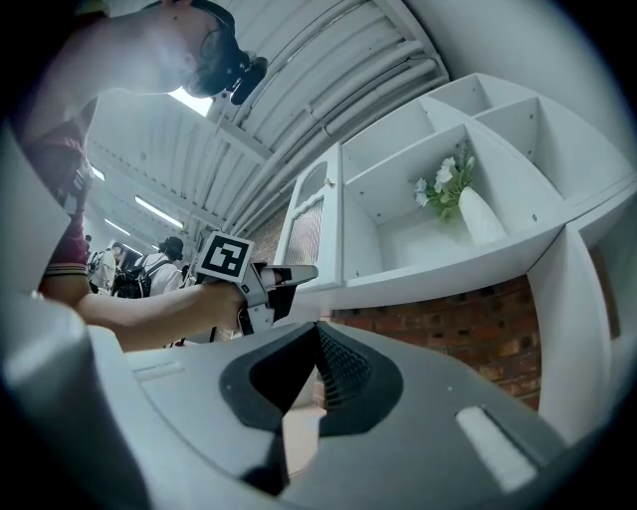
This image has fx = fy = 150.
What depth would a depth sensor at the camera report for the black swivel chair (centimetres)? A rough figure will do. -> not in view
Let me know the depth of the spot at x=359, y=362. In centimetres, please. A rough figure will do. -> 6
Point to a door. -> x=323, y=215
